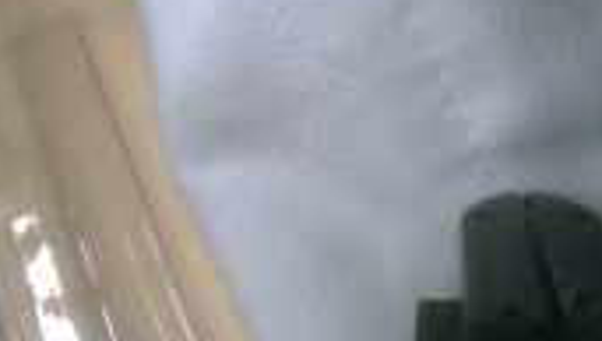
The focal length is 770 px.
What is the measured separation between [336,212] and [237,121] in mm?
23

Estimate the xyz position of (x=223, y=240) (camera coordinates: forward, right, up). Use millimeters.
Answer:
(141, -13, -13)

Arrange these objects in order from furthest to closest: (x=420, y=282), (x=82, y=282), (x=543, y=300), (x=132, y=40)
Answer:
1. (x=132, y=40)
2. (x=82, y=282)
3. (x=420, y=282)
4. (x=543, y=300)

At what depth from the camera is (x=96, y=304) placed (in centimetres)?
18.0

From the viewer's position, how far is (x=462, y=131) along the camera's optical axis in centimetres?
11.8

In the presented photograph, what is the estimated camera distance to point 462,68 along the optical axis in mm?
116

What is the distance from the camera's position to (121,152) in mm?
193

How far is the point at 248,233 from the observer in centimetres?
13.7

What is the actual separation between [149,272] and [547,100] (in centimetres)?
10.1

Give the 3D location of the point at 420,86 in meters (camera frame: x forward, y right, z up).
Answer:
(0.119, 0.019, 0.013)

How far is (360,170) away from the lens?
127mm

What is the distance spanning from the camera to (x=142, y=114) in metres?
0.20

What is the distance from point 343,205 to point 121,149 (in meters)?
0.08

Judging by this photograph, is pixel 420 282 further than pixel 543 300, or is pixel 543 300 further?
pixel 420 282

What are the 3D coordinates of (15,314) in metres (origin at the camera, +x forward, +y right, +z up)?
(0.185, -0.062, -0.033)

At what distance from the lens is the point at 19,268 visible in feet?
0.62

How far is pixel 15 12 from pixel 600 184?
0.536 feet

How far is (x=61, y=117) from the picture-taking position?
0.20 metres

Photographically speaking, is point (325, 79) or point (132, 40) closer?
point (325, 79)

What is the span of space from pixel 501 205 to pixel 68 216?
0.12m

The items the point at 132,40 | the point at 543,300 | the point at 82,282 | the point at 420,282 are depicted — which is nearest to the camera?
the point at 543,300

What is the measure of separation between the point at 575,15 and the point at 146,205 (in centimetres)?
10.9

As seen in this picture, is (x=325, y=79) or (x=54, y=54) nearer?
(x=325, y=79)
